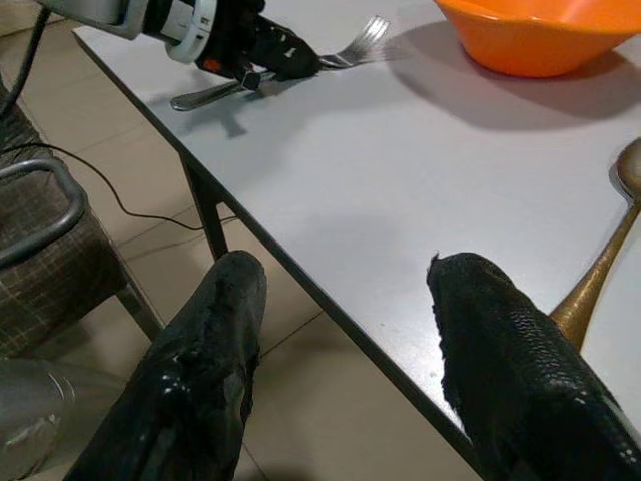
Query: which of the surface at (141, 107) and the surface at (406, 351) does the camera see from farther away
Result: surface at (141, 107)
Query: How far into the scene is the surface at (433, 168), counting from the camera? Answer in cm. Leave out the unit.
Result: 25.1
Query: Can you tell me which is farther away, the surface at (493, 338) or the surface at (597, 360)?
Result: surface at (597, 360)
